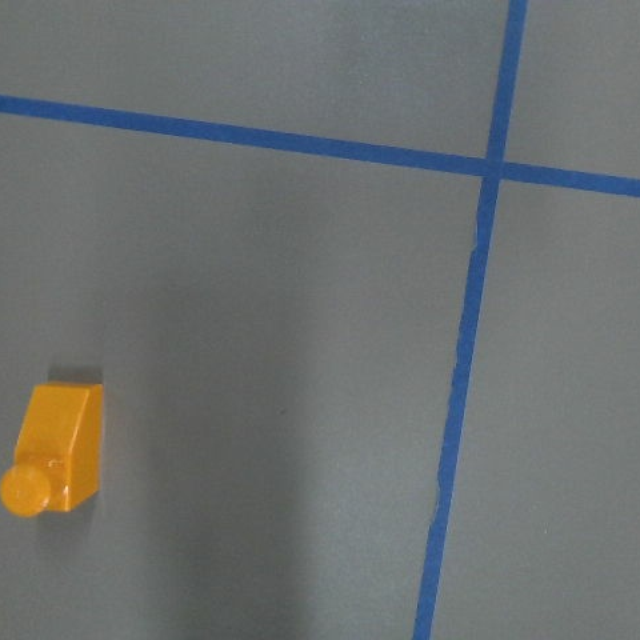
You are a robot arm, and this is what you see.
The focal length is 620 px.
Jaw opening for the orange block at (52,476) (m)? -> The orange block at (52,476): about 0.044 m.
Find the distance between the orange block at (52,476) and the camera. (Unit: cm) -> Close to 31.7 cm.
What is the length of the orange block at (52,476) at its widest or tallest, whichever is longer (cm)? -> Roughly 6.8 cm.
